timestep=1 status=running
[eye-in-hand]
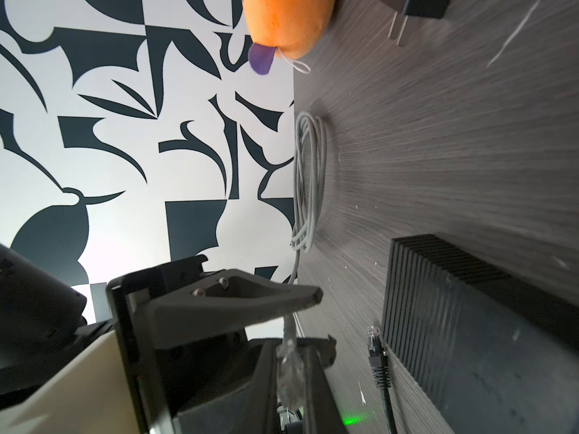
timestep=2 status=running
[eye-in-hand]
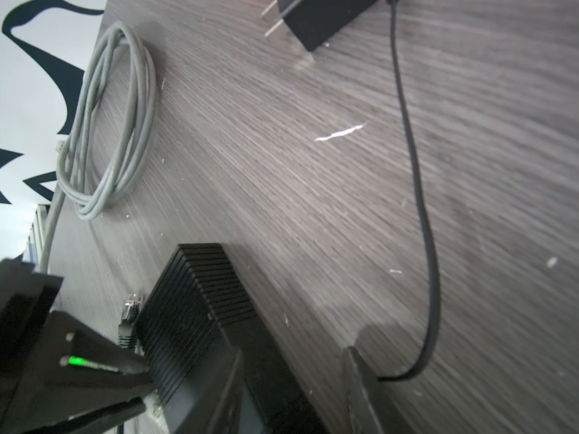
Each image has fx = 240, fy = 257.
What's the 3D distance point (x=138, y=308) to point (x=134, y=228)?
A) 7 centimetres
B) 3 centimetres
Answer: A)
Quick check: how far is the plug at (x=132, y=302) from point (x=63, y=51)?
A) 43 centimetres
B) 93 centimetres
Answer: A)
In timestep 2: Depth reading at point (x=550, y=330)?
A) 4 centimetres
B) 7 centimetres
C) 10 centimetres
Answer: B)
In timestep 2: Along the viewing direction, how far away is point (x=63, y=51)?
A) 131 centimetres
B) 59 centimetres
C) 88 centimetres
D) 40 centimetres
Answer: D)
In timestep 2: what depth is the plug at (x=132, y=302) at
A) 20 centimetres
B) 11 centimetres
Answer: A)
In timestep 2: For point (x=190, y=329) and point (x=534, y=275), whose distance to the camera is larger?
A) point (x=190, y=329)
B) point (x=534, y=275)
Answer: A)
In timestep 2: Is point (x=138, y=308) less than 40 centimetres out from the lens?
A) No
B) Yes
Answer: B)
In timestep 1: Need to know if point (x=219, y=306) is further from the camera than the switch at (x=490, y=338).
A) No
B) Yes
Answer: B)
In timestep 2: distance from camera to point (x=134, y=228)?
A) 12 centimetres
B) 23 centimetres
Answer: B)
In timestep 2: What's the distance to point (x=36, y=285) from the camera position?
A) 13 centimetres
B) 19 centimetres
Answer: A)
